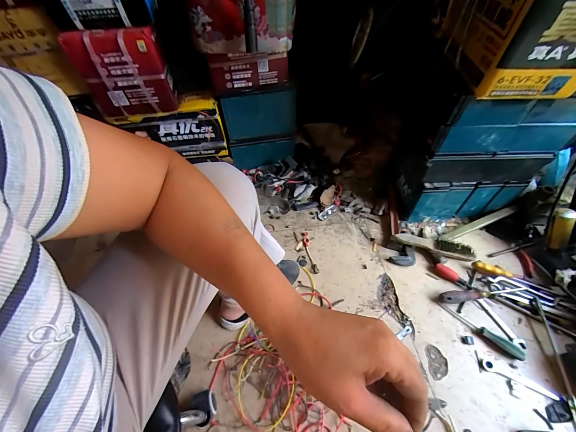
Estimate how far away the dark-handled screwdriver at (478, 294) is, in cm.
70.9
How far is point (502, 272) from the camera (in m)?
0.721
